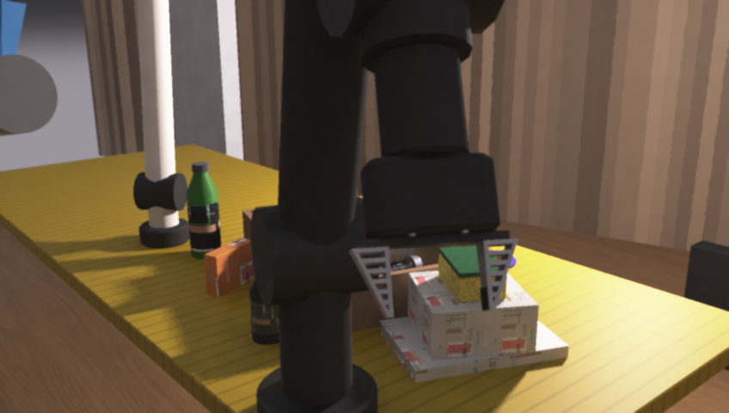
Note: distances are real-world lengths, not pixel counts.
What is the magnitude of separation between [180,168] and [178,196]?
67.1 cm

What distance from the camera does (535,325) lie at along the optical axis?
0.863m

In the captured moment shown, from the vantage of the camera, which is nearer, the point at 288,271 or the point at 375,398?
the point at 288,271

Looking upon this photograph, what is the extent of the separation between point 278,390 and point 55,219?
0.935 metres

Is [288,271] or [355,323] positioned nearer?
[288,271]

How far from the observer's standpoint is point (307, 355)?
0.711 meters

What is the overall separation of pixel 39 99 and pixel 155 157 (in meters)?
0.592

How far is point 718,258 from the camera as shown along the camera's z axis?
2390 millimetres

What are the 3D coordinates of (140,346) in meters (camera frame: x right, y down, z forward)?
(-0.314, 0.196, 0.976)

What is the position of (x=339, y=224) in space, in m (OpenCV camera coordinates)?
(-0.024, 0.018, 0.668)

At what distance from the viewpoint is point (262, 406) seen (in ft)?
2.396

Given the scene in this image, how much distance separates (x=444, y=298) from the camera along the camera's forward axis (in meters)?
0.876

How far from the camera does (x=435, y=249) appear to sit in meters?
1.216

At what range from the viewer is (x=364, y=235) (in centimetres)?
68.7

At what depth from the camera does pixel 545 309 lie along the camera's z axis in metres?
1.033

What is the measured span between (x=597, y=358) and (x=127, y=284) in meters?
0.730

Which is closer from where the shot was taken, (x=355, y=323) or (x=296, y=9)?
(x=296, y=9)
